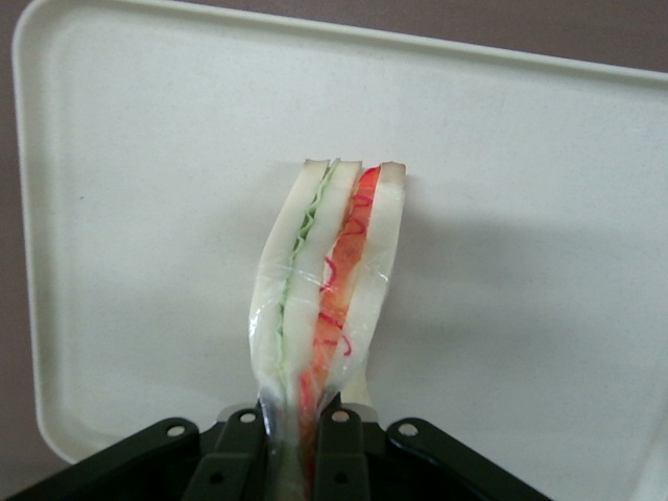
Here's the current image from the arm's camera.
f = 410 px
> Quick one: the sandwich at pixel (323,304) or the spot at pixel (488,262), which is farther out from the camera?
spot at pixel (488,262)
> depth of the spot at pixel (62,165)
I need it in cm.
21.2
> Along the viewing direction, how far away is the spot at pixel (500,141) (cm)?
20.0
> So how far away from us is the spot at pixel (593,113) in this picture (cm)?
19.5
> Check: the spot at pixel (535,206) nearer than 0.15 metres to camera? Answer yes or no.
no
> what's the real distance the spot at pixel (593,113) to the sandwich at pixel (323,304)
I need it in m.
0.165
